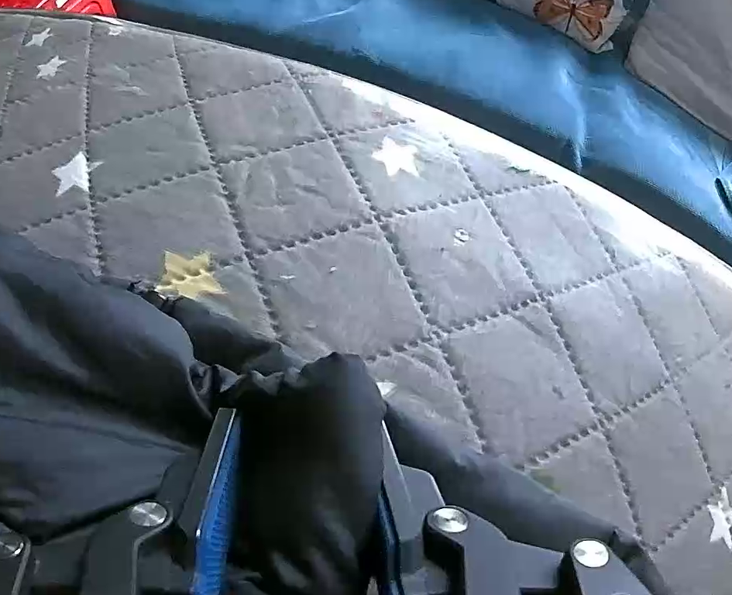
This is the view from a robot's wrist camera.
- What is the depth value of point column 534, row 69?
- Looking through the camera, point column 534, row 69 is about 0.988 m away.
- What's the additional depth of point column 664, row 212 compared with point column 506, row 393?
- The extra depth of point column 664, row 212 over point column 506, row 393 is 0.731 m.
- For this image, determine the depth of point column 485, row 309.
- The depth of point column 485, row 309 is 0.169 m.
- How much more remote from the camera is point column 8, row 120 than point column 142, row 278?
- Relative to point column 142, row 278, point column 8, row 120 is further back by 0.033 m.
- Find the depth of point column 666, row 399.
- The distance from the camera to point column 666, row 399 is 0.163 m.
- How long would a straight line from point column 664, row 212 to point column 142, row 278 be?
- Measured point to point, point column 664, row 212 and point column 142, row 278 are 1.061 m apart.
